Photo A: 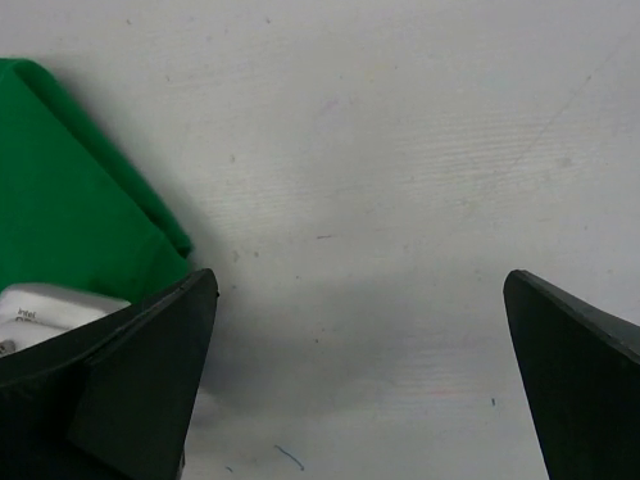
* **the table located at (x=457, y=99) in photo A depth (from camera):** 11.6 in
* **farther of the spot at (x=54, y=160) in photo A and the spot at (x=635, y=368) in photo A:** the spot at (x=54, y=160) in photo A
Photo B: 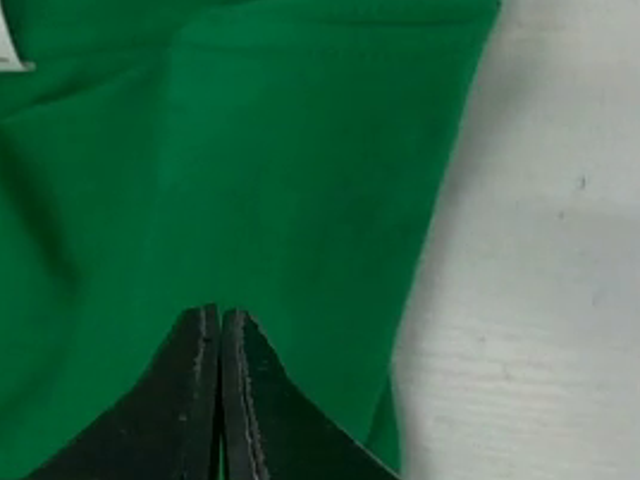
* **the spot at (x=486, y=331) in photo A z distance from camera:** 11.5 in
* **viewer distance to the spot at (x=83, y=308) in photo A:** 7.5 in
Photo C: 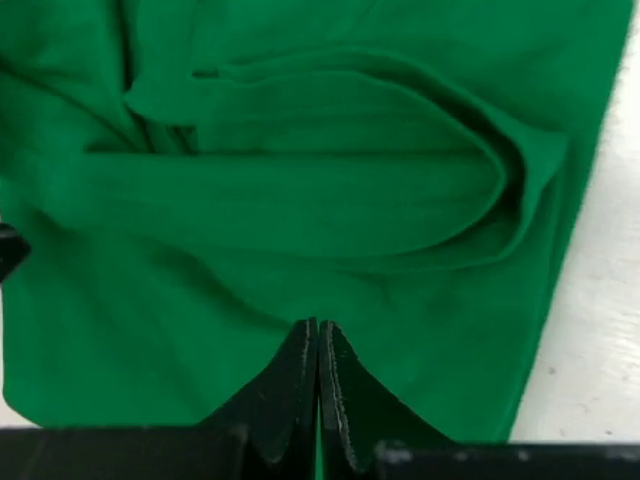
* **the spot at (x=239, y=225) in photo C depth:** 8.4 in
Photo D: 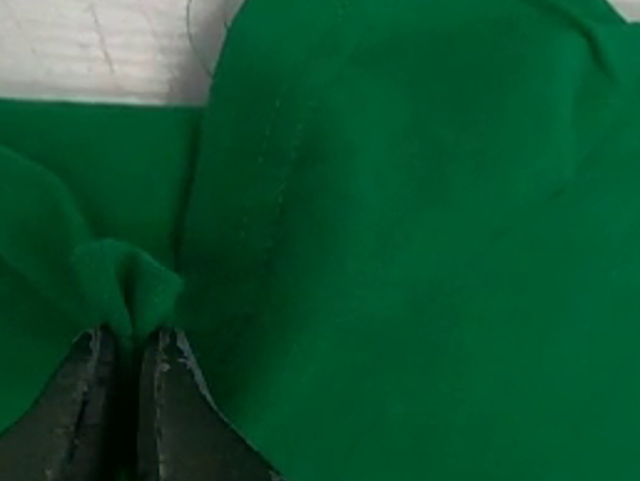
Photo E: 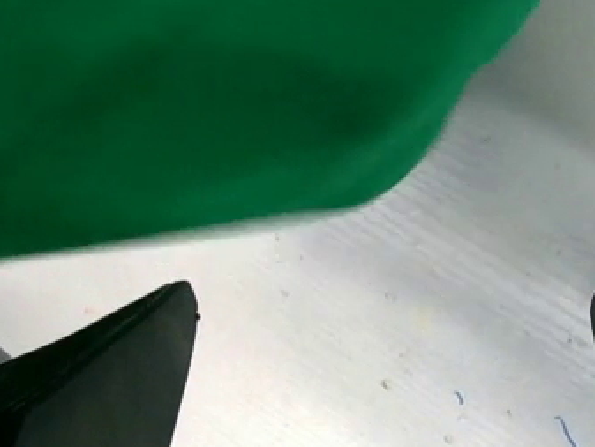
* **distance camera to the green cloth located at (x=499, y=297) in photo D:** 8.7 in
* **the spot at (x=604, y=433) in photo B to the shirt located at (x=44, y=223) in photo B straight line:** 5.5 in
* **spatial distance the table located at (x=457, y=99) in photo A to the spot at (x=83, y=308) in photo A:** 8.9 in
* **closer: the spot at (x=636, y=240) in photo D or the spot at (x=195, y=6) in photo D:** the spot at (x=195, y=6) in photo D
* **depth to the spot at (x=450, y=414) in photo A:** 11.8 in
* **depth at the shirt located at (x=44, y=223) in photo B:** 8.9 in
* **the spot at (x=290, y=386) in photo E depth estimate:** 11.9 in
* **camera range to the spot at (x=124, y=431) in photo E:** 4.6 in
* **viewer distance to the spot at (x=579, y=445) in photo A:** 3.8 in
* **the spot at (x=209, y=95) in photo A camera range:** 13.6 in
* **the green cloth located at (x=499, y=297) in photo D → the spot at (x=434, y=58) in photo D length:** 2.2 in
